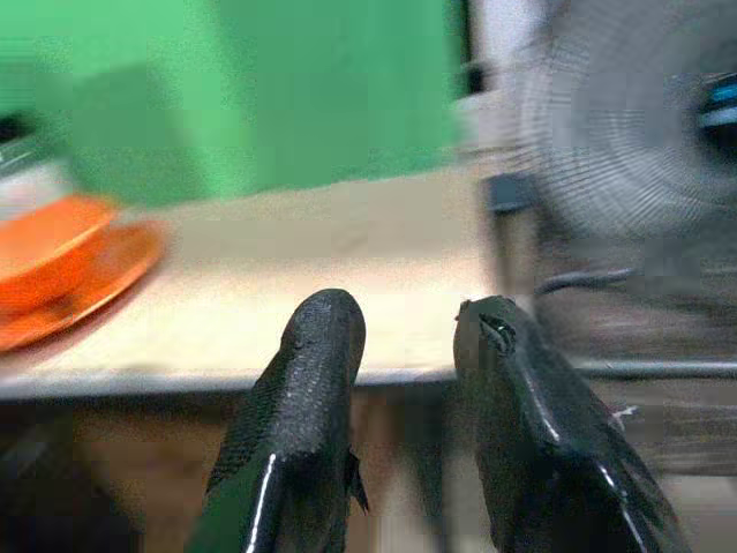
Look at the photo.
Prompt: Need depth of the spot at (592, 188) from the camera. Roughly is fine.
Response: 61 centimetres

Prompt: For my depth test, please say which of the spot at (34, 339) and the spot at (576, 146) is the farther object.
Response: the spot at (576, 146)

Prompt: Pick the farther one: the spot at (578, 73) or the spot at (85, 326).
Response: the spot at (578, 73)

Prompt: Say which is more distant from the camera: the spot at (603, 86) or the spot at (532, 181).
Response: the spot at (532, 181)

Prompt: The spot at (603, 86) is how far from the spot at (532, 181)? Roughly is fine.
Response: 14 centimetres

